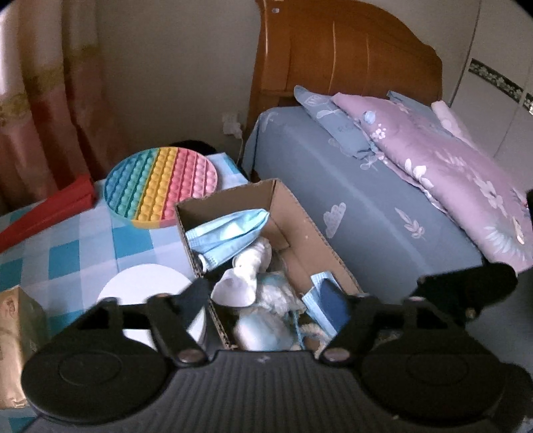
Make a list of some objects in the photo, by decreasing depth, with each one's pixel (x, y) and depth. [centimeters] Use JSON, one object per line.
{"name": "blue pillow", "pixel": [426, 111], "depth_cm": 112.1}
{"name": "wooden bed", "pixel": [329, 47], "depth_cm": 88.5}
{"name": "blue pillow", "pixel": [352, 141], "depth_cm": 79.4}
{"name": "rainbow pop-it toy", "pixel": [143, 190], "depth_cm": 34.9}
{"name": "cardboard box", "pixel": [305, 252], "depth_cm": 29.1}
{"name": "blue face mask", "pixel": [216, 241], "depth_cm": 23.6}
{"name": "crumpled plastic bag", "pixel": [274, 294], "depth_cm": 23.0}
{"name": "crumpled plastic bag", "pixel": [259, 329], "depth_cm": 19.5}
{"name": "round white plate", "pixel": [134, 285], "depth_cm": 18.6}

